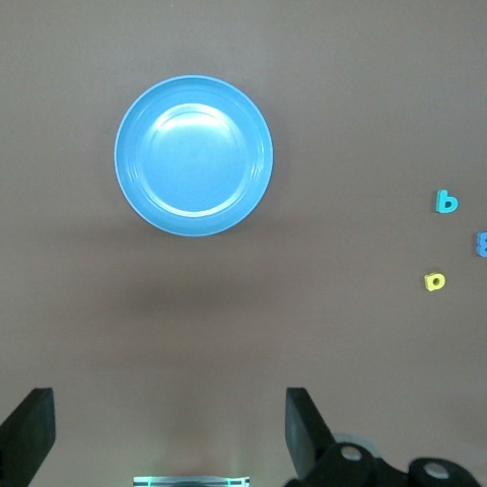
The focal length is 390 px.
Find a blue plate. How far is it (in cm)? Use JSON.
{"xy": [194, 154], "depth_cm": 50.6}
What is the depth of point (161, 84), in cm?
46.9
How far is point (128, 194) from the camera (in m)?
0.502
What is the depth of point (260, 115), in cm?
47.6
